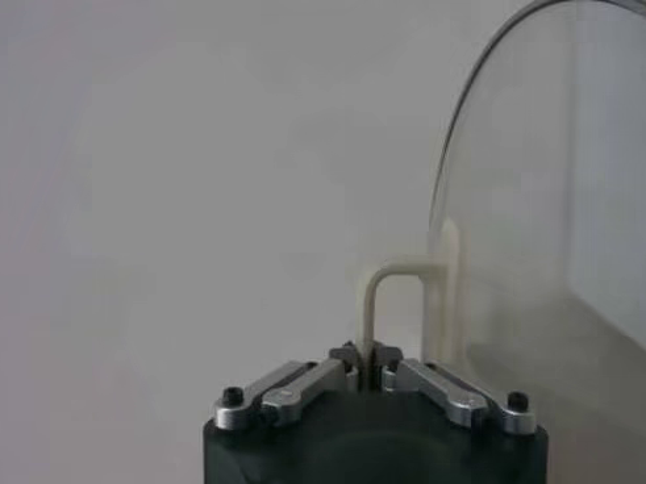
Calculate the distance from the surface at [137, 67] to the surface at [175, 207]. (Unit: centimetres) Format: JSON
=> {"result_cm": 18.5}
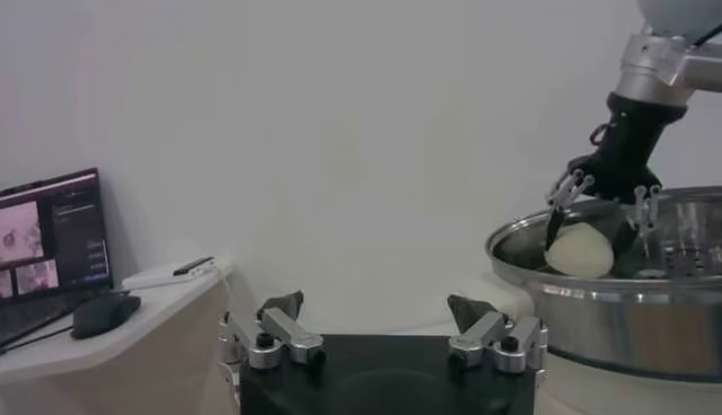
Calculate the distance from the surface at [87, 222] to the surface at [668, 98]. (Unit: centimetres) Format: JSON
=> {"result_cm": 96.9}
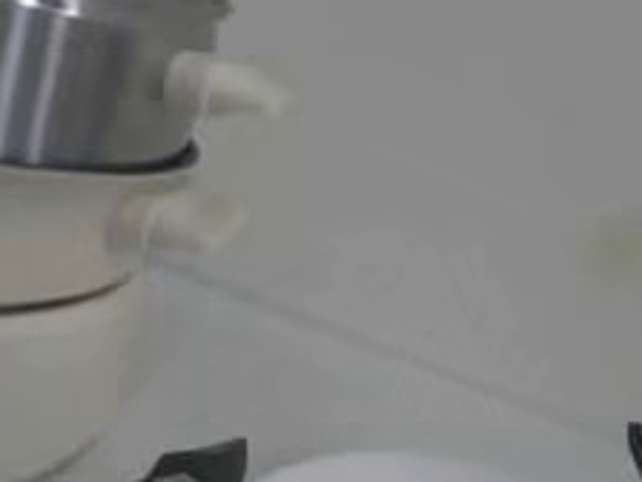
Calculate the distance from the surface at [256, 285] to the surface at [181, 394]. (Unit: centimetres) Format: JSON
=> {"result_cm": 20.7}
